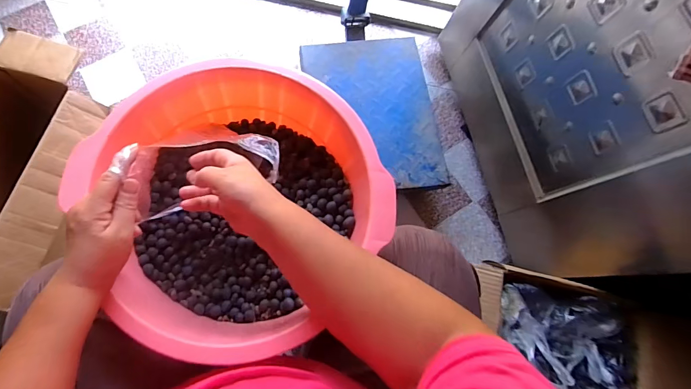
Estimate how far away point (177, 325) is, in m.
0.44
